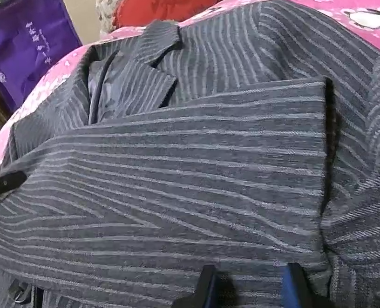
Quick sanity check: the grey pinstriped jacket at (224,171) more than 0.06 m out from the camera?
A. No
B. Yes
B
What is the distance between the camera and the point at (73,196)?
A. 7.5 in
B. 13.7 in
A
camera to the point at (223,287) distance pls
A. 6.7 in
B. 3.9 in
B
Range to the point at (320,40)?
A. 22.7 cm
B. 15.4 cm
B
